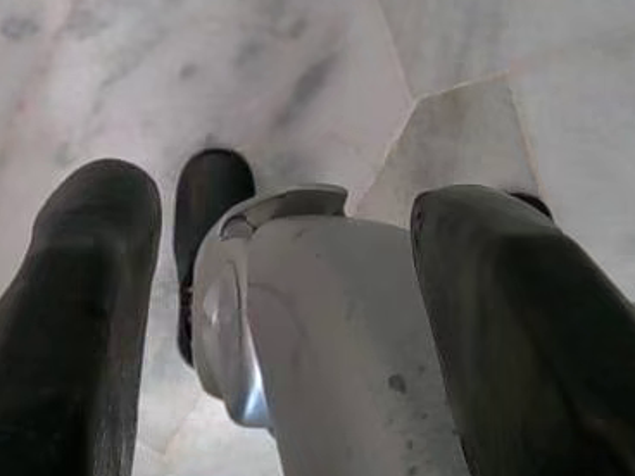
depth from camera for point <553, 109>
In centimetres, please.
Roughly 65.3 centimetres.
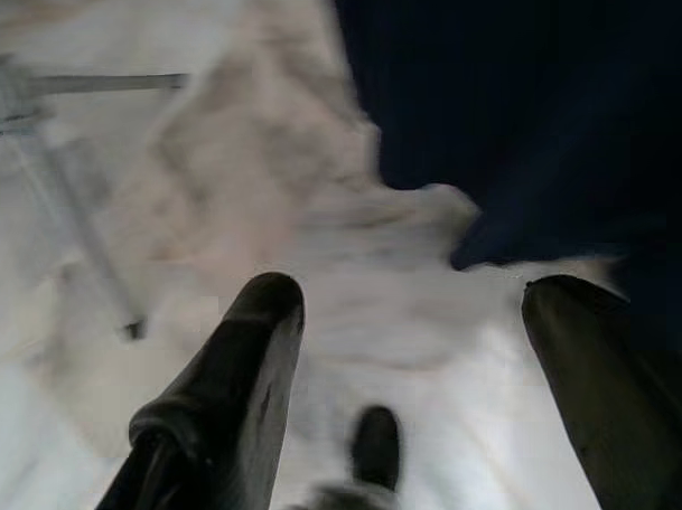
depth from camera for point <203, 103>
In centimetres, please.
Roughly 84.3 centimetres.
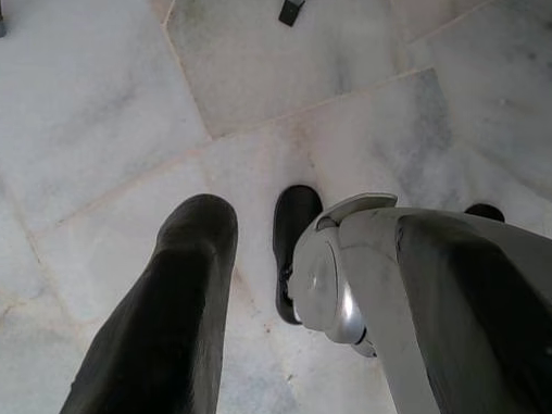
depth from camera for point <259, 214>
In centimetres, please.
Roughly 63.2 centimetres.
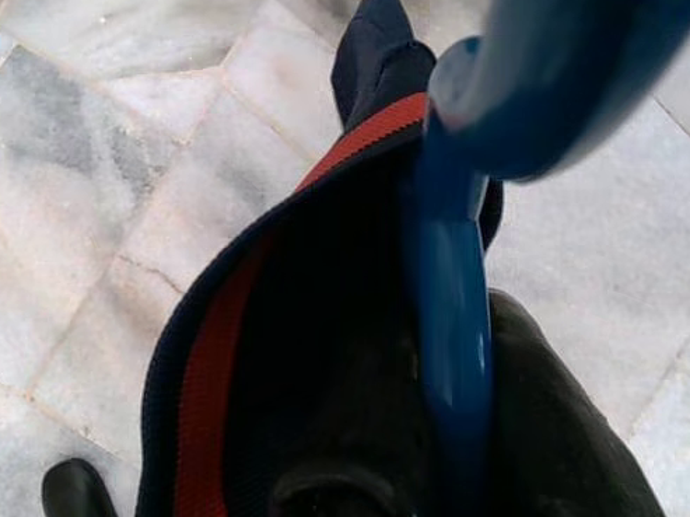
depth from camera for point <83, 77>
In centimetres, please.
Roughly 71.9 centimetres.
